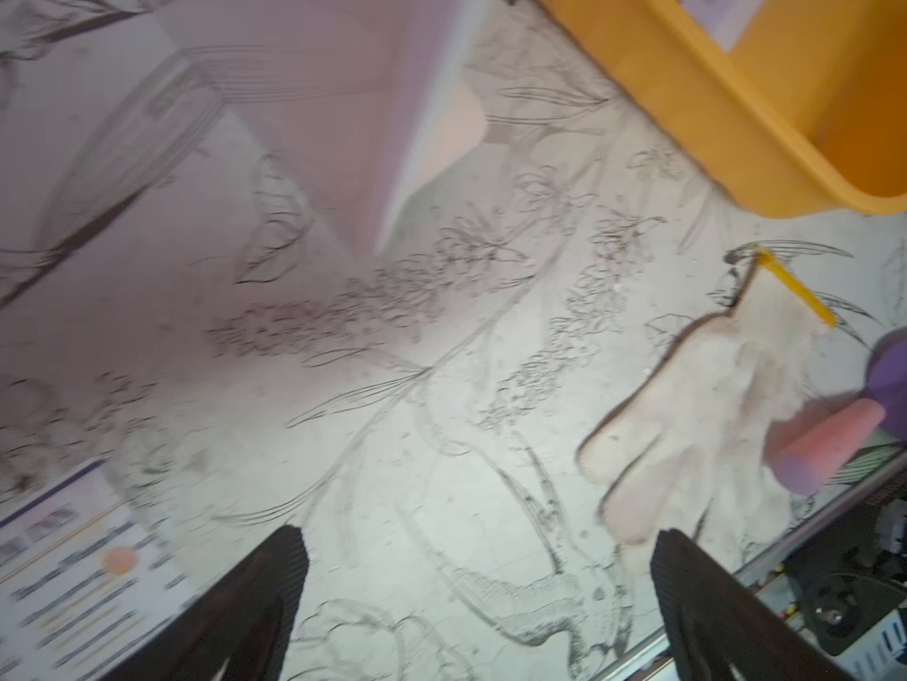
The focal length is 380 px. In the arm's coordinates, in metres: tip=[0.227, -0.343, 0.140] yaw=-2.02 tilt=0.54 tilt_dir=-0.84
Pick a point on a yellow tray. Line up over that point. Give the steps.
Yellow tray: pixel (834, 114)
Spot straight below the gripper: (433, 432)
Error right in the image ≈ 0.277 m
Error up in the image ≈ 0.195 m
Image right, in the arm's axes = (cos(yaw), sin(yaw)) = (cos(-2.02), sin(-2.02)) = (-0.434, -0.901)
Image up, in the arm's axes = (-sin(yaw), cos(yaw)) = (0.901, -0.434)
Move = error right × image right + error up × image up = 0.277 × (-0.434, -0.901) + 0.195 × (0.901, -0.434) = (0.055, -0.334) m
Target = tip + move = (0.227, -0.343) + (0.055, -0.334) = (0.282, -0.677) m
Length of the move = √(0.055² + (-0.334)²) = 0.338 m
Lined up to begin with (within 0.02 m)? 0.338 ≥ 0.02, so no
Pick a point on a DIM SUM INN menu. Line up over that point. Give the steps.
DIM SUM INN menu: pixel (71, 585)
Spot straight below the gripper: (433, 432)
Error right in the image ≈ -0.180 m
Error up in the image ≈ -0.064 m
Image right, in the arm's axes = (cos(yaw), sin(yaw)) = (cos(-2.02), sin(-2.02)) = (-0.434, -0.901)
Image up, in the arm's axes = (-sin(yaw), cos(yaw)) = (0.901, -0.434)
Move = error right × image right + error up × image up = -0.180 × (-0.434, -0.901) + (-0.064) × (0.901, -0.434) = (0.020, 0.190) m
Target = tip + move = (0.227, -0.343) + (0.020, 0.190) = (0.247, -0.153) m
Length of the move = √(0.020² + 0.190²) = 0.191 m
Lined up to begin with (within 0.02 m)? 0.191 ≥ 0.02, so no
